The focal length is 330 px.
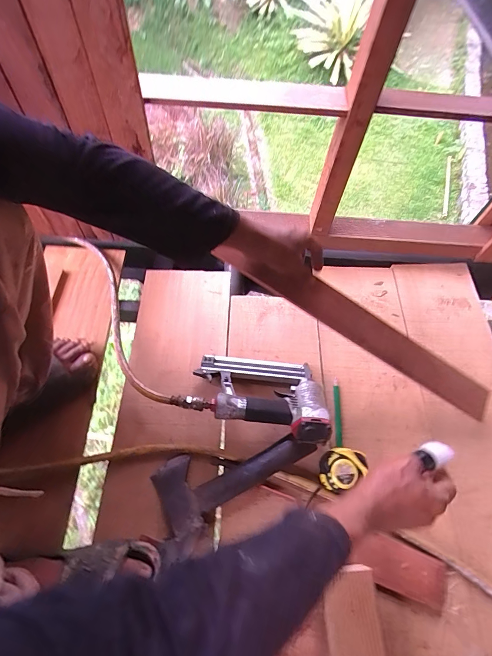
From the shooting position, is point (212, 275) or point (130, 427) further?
point (212, 275)

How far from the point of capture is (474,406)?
602 mm

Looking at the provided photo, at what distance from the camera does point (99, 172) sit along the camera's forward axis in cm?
34.2

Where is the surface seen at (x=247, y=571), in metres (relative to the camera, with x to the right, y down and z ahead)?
(0.001, 0.185, 0.254)

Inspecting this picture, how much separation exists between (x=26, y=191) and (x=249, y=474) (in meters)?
0.485

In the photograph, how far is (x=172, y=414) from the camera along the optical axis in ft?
2.039

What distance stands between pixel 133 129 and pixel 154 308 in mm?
337

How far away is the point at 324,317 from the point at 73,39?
1.772 ft

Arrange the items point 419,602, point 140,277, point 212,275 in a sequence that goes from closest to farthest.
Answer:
point 419,602 < point 212,275 < point 140,277

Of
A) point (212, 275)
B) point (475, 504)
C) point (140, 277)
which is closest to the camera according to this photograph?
point (475, 504)

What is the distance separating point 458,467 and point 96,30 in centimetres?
88.8

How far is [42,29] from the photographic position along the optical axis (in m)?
0.453

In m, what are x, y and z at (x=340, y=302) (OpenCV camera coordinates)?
(0.159, -0.043, 0.561)

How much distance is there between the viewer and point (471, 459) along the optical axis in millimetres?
611

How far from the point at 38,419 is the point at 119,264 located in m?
0.374

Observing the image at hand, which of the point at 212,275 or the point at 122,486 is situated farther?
the point at 212,275

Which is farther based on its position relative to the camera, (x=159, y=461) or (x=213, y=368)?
(x=213, y=368)

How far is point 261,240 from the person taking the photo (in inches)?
17.98

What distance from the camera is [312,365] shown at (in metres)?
0.675

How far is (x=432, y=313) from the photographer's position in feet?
2.493

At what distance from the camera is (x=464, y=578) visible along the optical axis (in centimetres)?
51.8

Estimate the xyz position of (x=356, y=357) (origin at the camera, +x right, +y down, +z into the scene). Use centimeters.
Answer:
(23.0, 6.1, 69.4)

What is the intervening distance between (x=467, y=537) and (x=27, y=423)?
2.488ft
